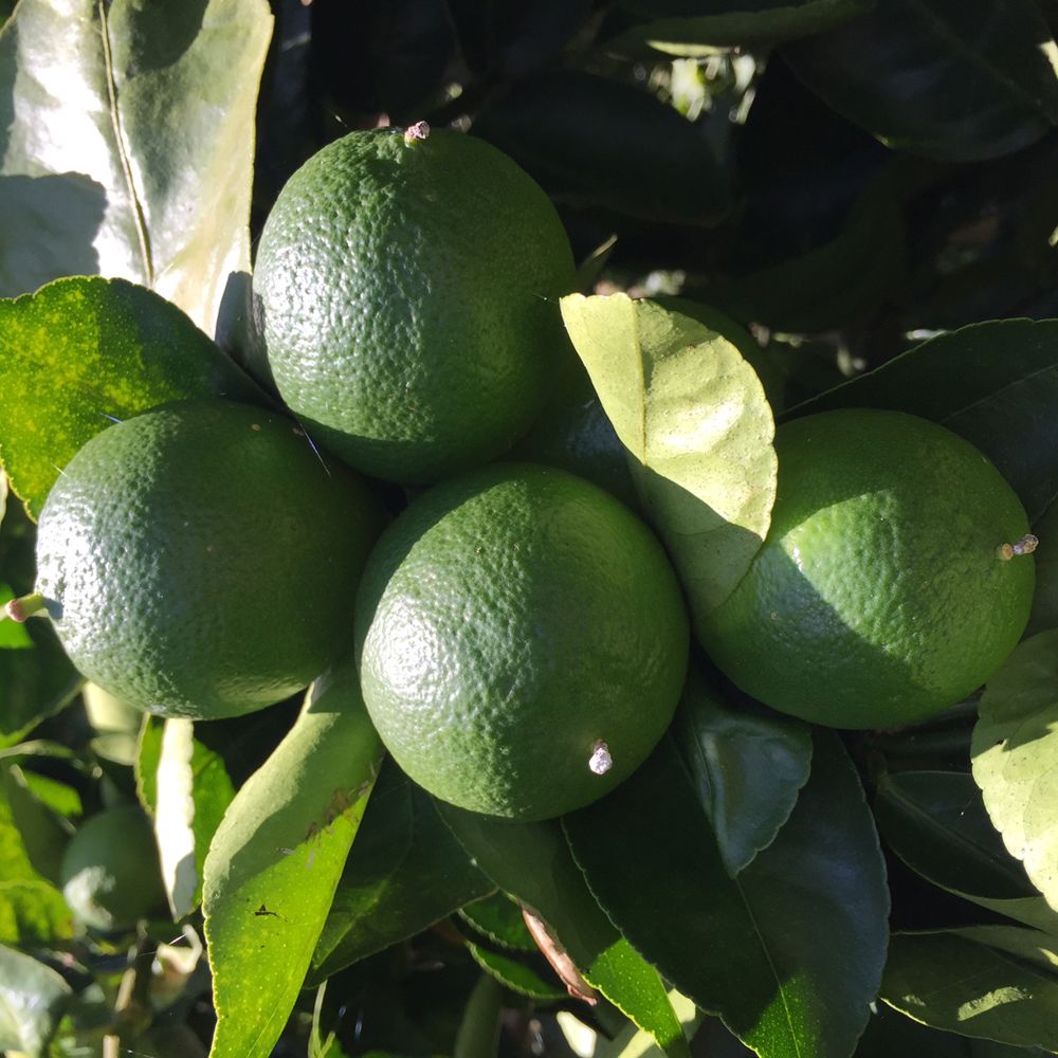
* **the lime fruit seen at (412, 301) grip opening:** 51 millimeters
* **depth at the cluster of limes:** 254 millimeters
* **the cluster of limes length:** 154 millimeters
